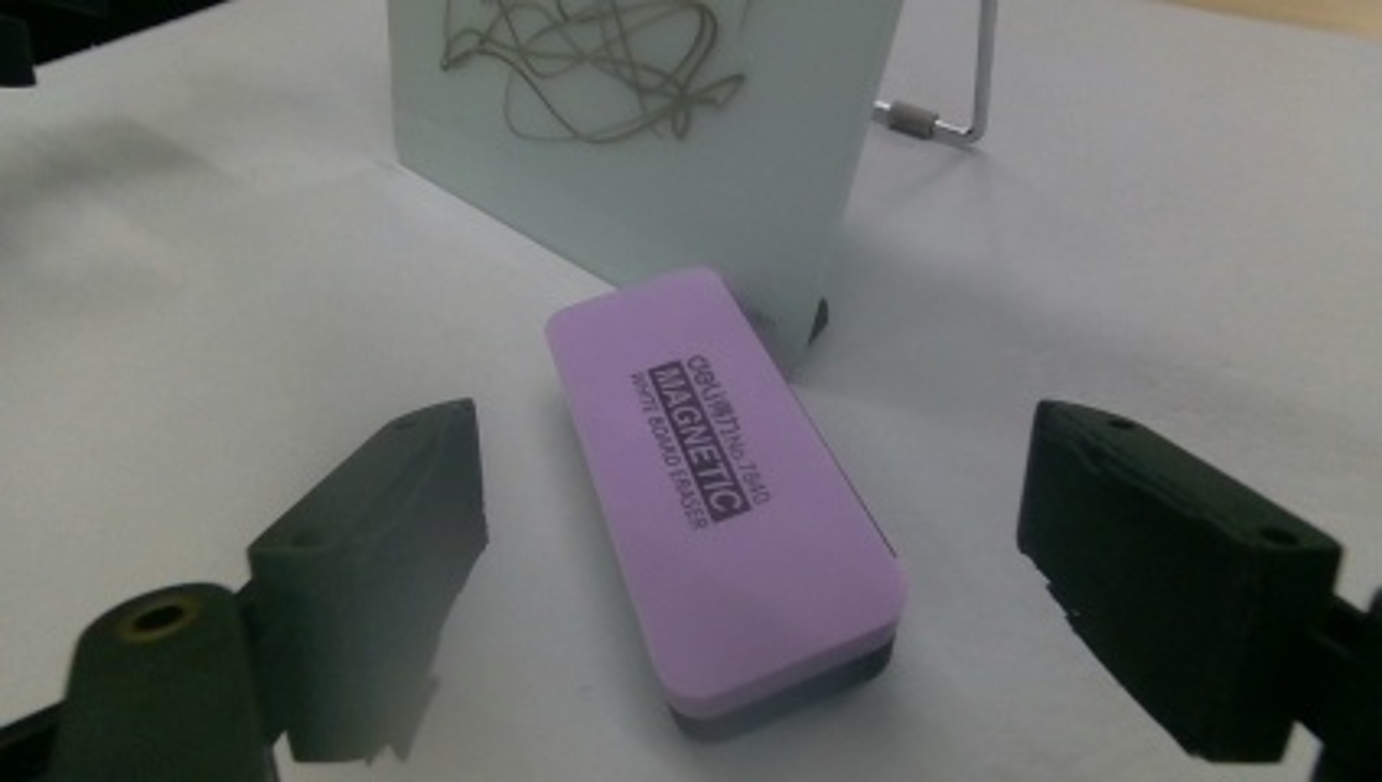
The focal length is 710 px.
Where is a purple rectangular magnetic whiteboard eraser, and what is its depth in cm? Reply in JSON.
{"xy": [764, 581], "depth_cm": 13.5}
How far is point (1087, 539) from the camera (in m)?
0.085
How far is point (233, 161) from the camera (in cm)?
32.2
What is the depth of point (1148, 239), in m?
0.227
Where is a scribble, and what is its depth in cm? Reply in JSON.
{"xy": [558, 43], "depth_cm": 21.8}
